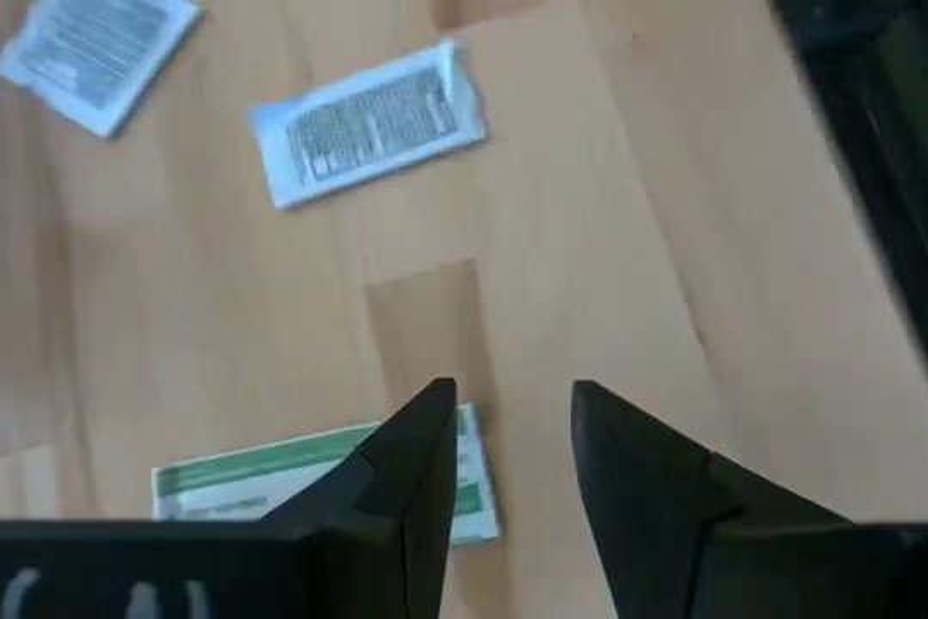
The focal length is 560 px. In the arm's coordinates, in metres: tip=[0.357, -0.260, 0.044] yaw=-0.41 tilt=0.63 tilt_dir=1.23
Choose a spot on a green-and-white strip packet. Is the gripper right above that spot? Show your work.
Green-and-white strip packet: at (224, 487)
Going straight down, the gripper lands at: (518, 426)
Offset right in the image ≈ -0.077 m
Offset up in the image ≈ -0.015 m
Image right, in the arm's axes = (cos(yaw), sin(yaw)) = (cos(-0.41), sin(-0.41)) = (0.917, -0.399)
Image up, in the arm's axes = (-sin(yaw), cos(yaw)) = (0.399, 0.917)
Move = offset right · image right + offset up · image up = -0.077 · (0.917, -0.399) + (-0.015) · (0.399, 0.917) = (-0.077, 0.017) m
New position = tip + move = (0.357, -0.260) + (-0.077, 0.017) = (0.280, -0.243) m
Distance to move = √((-0.077)² + 0.017²) = 0.079 m
Lined up (within 0.02 m)? 0.079 ≥ 0.02, so no
